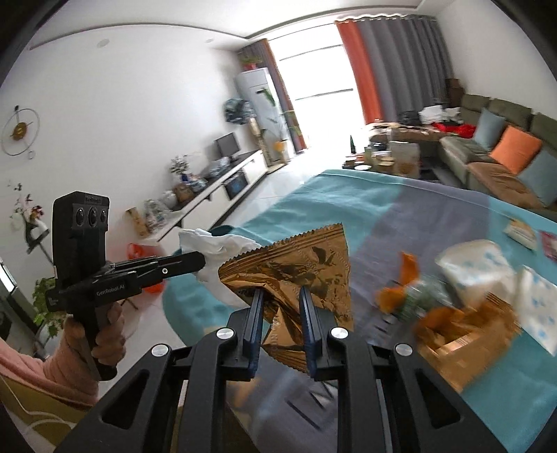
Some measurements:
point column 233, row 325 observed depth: 0.09 m.
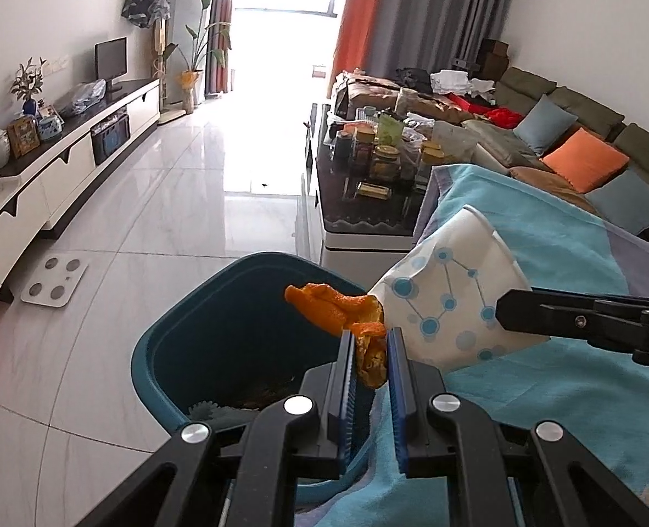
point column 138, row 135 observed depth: 2.11 m.
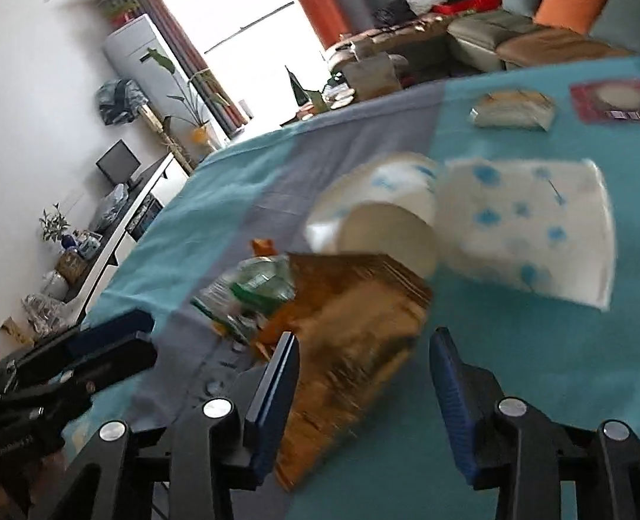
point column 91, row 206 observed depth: 2.24 m.
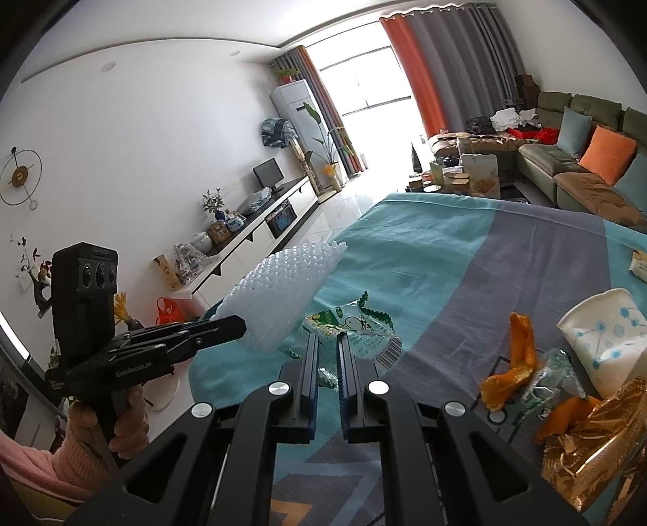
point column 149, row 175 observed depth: 1.48 m.
